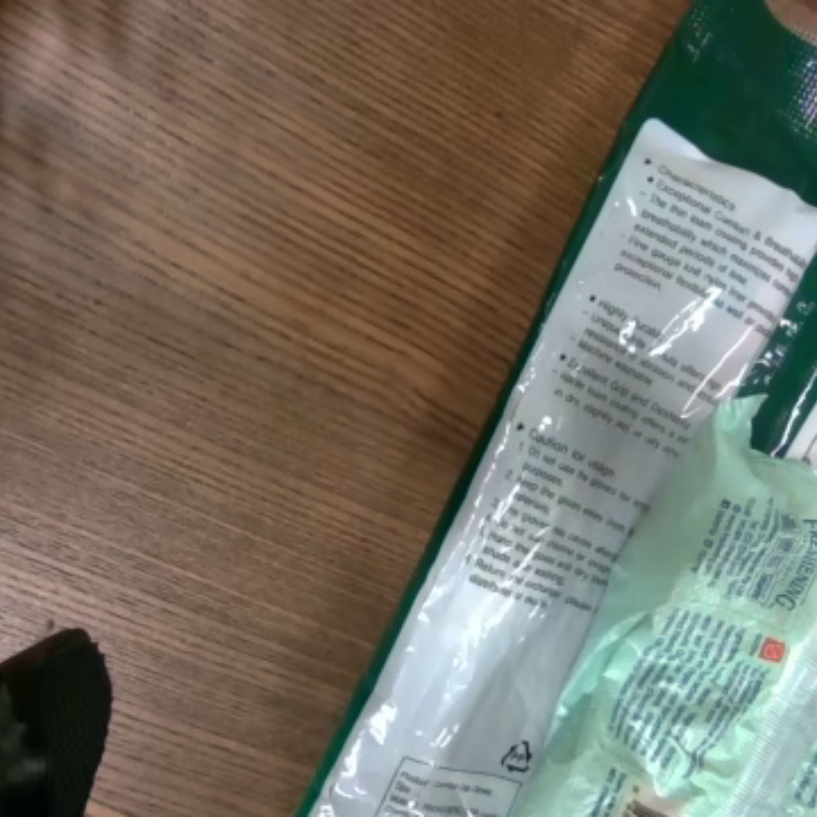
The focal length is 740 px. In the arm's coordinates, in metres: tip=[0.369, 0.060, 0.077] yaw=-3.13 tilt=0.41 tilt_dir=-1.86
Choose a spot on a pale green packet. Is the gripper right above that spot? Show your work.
Pale green packet: pixel (770, 570)
Where the gripper would land: (444, 523)
Offset right in the picture ≈ 0.065 m
Offset up in the picture ≈ -0.002 m
Picture right, in the arm's axes = (cos(yaw), sin(yaw)) = (cos(-3.13), sin(-3.13)) = (-1.000, -0.012)
Picture up, in the arm's axes = (-sin(yaw), cos(yaw)) = (0.012, -1.000)
Move = offset right * picture right + offset up * picture up = 0.065 * (-1.000, -0.012) + (-0.002) * (0.012, -1.000) = (-0.065, 0.001) m
New position = tip + move = (0.369, 0.060) + (-0.065, 0.001) = (0.304, 0.061) m
Distance to move = sqrt((-0.065)^2 + 0.001^2) = 0.065 m
Lined up (within 0.02 m)? 0.065 >= 0.02, so no
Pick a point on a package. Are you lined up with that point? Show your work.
Package: pixel (770, 135)
Where the gripper would land: (444, 523)
Offset right in the picture ≈ 0.079 m
Offset up in the picture ≈ 0.096 m
Picture right, in the arm's axes = (cos(yaw), sin(yaw)) = (cos(-3.13), sin(-3.13)) = (-1.000, -0.012)
Picture up, in the arm's axes = (-sin(yaw), cos(yaw)) = (0.012, -1.000)
Move = offset right * picture right + offset up * picture up = 0.079 * (-1.000, -0.012) + 0.096 * (0.012, -1.000) = (-0.078, -0.097) m
New position = tip + move = (0.369, 0.060) + (-0.078, -0.097) = (0.291, -0.037) m
Distance to move = sqrt((-0.078)^2 + (-0.097)^2) = 0.124 m
Lined up (within 0.02 m)? 0.124 >= 0.02, so no
